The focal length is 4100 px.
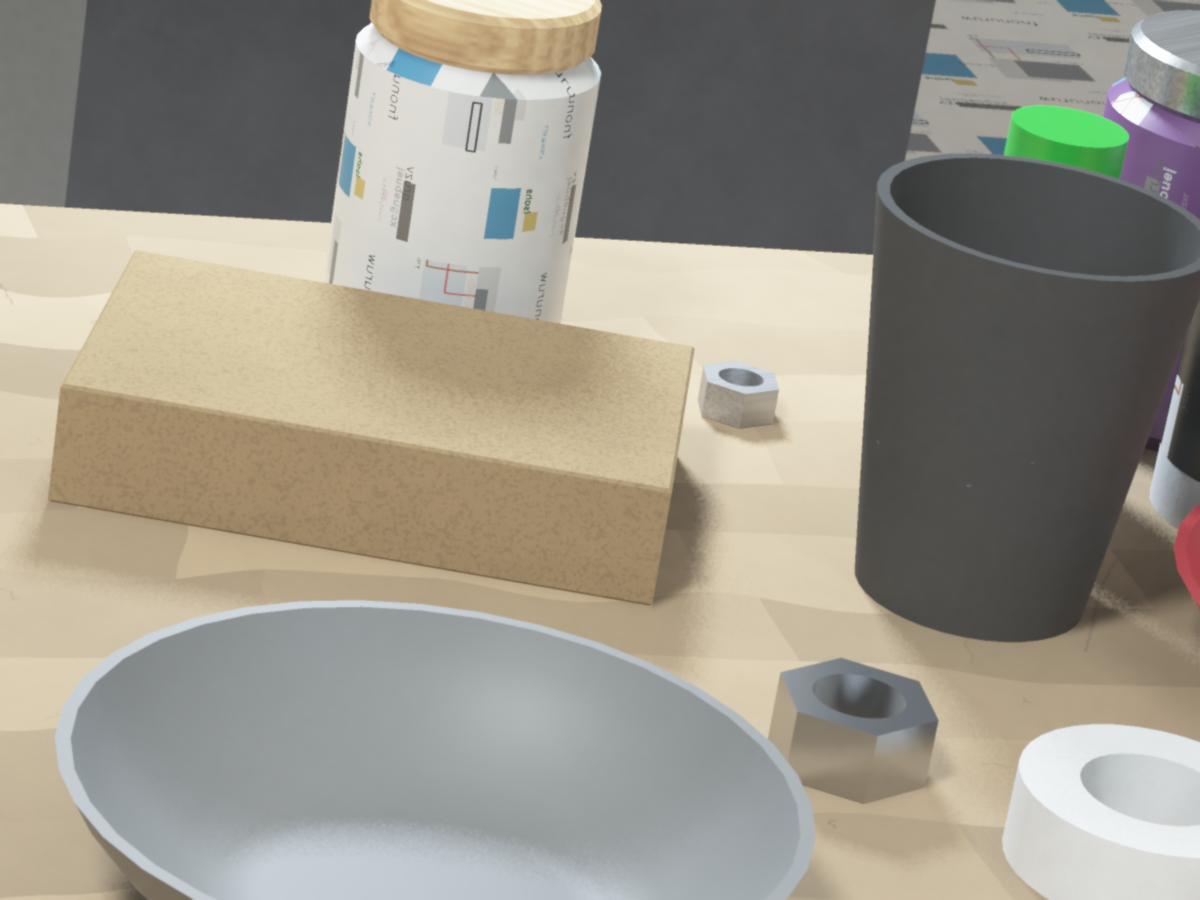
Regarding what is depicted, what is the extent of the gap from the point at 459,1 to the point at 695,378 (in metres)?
0.132

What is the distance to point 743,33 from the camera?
6.867ft

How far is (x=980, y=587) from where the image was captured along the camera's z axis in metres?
0.971

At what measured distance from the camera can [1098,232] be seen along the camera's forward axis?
100.0cm

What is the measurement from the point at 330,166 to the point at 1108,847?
1.262 metres

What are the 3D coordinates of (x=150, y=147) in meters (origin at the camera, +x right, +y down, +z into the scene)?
(-0.224, -0.151, 2.043)

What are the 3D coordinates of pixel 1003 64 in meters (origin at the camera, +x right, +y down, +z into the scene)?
(0.361, -0.345, 3.672)

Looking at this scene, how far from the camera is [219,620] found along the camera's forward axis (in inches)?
33.44

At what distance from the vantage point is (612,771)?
0.853 meters

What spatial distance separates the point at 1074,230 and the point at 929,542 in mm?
91

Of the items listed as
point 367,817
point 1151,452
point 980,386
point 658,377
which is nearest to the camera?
point 367,817

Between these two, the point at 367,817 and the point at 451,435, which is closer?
the point at 367,817

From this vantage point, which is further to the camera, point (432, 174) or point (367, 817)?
point (432, 174)

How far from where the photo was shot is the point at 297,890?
0.812 m

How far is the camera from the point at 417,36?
103.1 centimetres

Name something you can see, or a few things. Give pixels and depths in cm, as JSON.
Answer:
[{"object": "cup", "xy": [1011, 384], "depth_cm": 94.3}, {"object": "jar", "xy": [466, 152], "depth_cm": 103.5}]

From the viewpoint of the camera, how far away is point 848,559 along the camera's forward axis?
100.9 cm

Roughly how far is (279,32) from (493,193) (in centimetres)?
101.2
